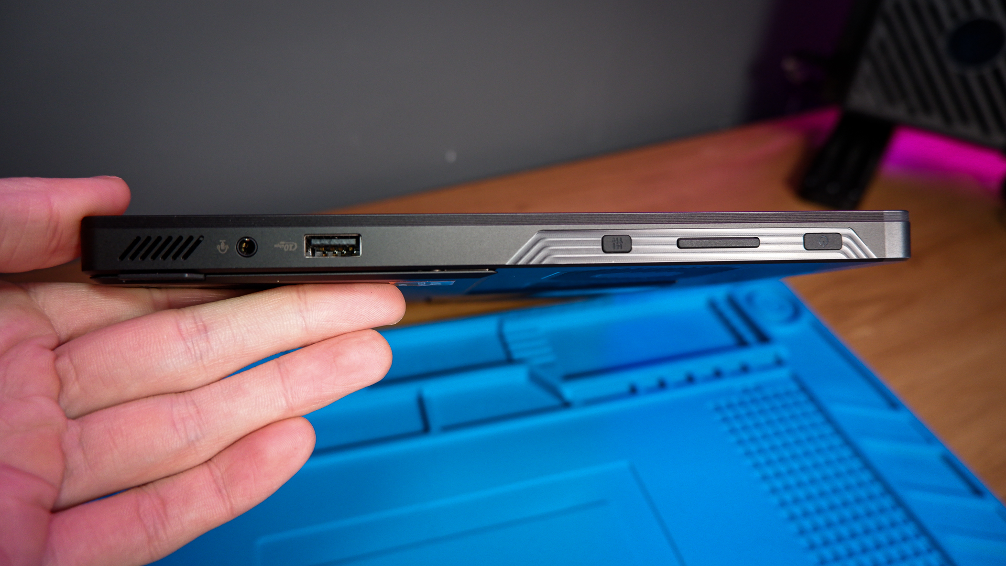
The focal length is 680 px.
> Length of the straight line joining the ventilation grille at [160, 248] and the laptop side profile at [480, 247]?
7.5 centimeters
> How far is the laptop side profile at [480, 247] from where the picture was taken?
16.8 centimeters
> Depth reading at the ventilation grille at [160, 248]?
16.1 centimeters
